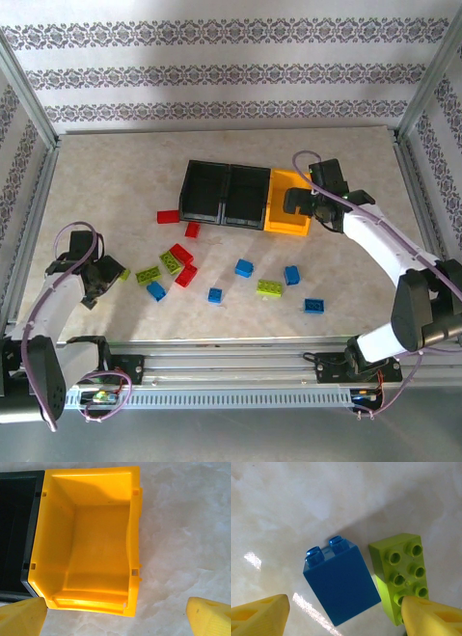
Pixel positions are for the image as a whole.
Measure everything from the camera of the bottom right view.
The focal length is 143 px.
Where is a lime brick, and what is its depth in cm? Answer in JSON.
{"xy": [400, 574], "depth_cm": 9.7}
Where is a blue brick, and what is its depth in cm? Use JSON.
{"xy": [339, 587], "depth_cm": 8.3}
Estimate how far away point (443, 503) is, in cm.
11.6
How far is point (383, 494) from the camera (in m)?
0.104
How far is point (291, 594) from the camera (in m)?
0.106
